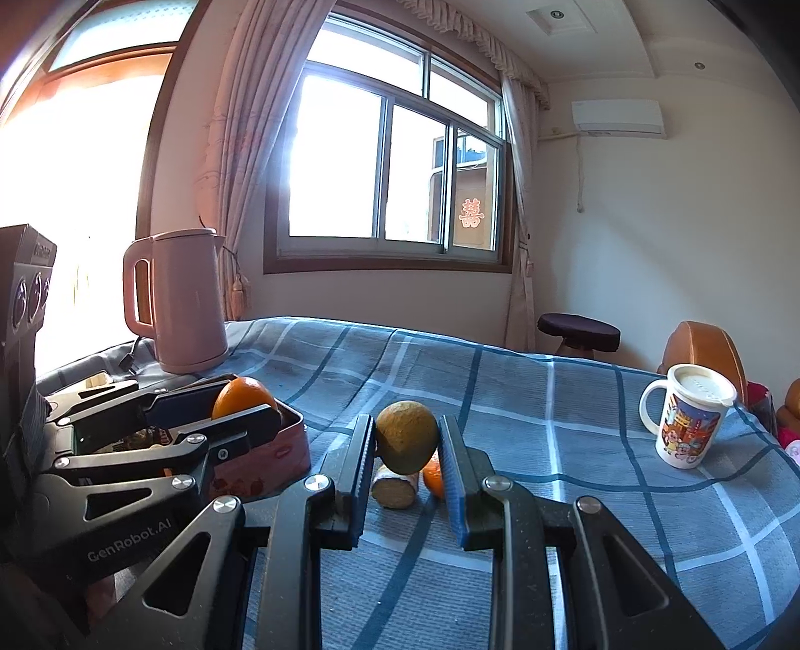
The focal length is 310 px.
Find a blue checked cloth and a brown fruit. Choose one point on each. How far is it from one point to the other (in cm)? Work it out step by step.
Blue checked cloth: at (559, 425), depth ≈ 31.8 cm
Brown fruit: at (406, 436), depth ≈ 10.6 cm
Gap in the image plane ≈ 19.2 cm
Depth gap = 31.8 - 10.6 = 21.2 cm
Total distance = √(gap in the image plane² + depth gap²) = √(19.2² + 21.2²) = 28.6 cm
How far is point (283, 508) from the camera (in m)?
0.066
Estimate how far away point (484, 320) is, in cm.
217.9
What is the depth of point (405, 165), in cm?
153.4
